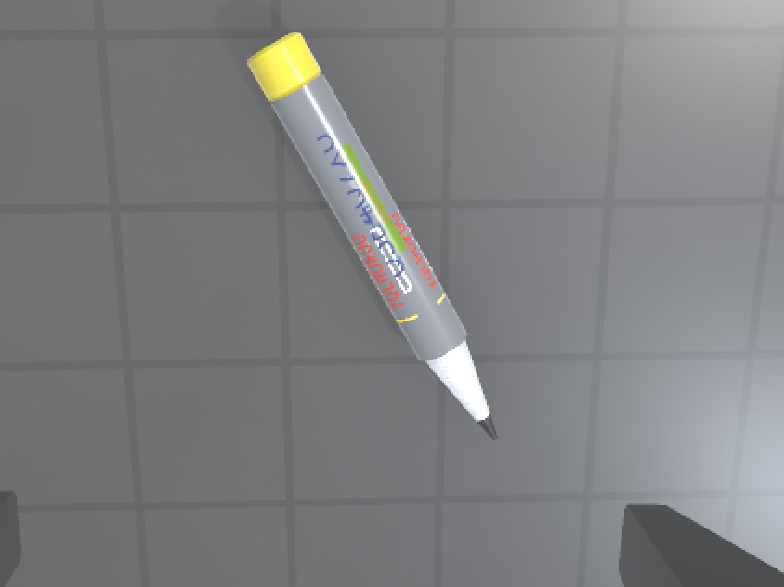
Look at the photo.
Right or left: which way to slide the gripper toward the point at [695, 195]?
Easy: right.
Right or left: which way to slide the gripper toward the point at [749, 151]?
Easy: right.
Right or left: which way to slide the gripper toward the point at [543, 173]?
Easy: right.
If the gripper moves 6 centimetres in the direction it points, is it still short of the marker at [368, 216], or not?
Yes
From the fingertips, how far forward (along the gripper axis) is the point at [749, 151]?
13.9 centimetres more.
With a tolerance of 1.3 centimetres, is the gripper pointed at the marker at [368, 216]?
No
